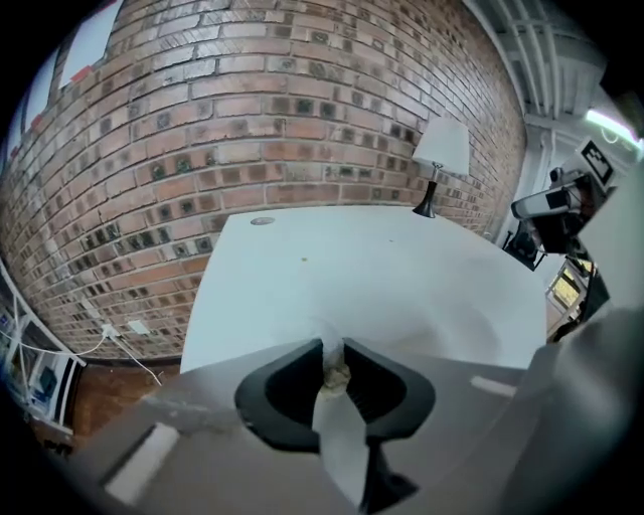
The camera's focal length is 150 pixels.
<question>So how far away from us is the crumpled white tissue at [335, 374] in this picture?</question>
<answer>approximately 9.5 centimeters</answer>
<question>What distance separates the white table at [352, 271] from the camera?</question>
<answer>approximately 21.0 centimeters</answer>
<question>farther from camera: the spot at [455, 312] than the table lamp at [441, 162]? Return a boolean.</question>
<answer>false</answer>
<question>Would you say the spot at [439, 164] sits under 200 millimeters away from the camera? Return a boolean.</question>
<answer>false</answer>
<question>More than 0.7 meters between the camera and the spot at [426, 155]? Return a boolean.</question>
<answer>false</answer>
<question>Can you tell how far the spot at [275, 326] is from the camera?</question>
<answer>approximately 13.2 centimeters</answer>
